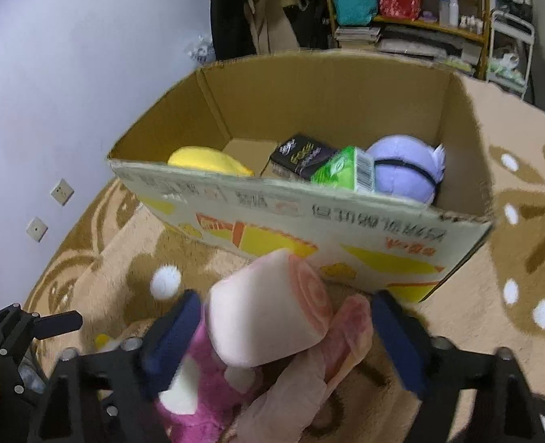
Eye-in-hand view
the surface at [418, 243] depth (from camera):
91mm.
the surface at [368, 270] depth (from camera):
133mm.
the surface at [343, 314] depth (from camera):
126mm.
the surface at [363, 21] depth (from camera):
736mm.
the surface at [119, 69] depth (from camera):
761mm.
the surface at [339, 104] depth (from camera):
200mm.
